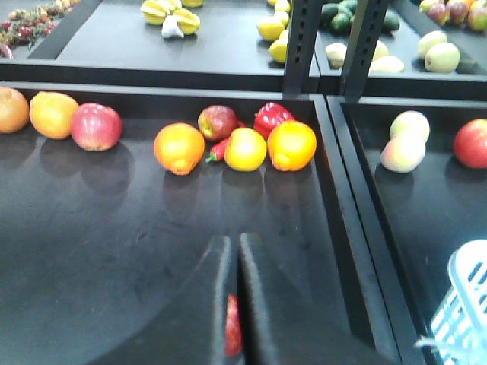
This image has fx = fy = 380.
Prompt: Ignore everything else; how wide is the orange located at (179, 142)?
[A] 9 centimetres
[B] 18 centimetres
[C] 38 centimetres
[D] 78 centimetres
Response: A

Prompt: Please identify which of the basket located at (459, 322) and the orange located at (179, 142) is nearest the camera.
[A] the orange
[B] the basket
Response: B

